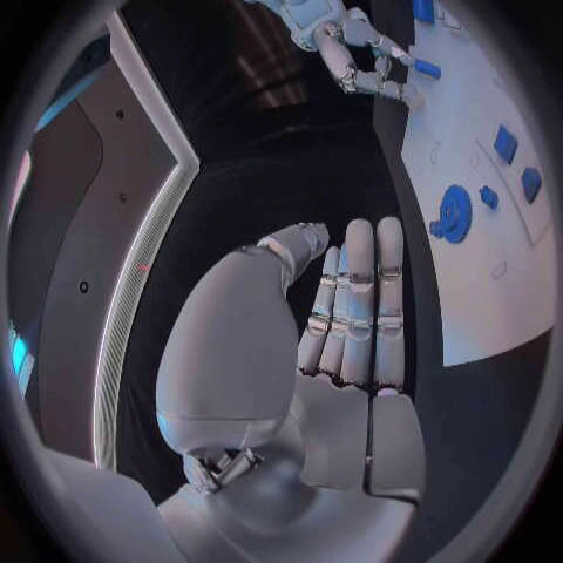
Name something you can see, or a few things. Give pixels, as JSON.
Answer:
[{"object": "peg", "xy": [426, 69]}]

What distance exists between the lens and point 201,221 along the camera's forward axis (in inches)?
40.93

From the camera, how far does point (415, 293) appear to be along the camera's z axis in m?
0.26

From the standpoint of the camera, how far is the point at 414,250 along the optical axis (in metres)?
0.27

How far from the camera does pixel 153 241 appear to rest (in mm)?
1138

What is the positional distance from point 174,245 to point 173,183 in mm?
629

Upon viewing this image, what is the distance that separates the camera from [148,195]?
3.524ft

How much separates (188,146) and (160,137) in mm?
327

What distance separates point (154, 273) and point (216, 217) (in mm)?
694

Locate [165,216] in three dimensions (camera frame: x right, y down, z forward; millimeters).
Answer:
(-1120, -496, 1221)

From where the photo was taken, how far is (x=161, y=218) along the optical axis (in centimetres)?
118.7

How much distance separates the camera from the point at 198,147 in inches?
53.71

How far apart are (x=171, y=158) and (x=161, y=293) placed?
1138 mm

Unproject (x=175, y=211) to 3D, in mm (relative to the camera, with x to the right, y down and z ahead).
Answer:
(-1059, -546, 1287)

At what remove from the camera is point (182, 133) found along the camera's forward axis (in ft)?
4.04
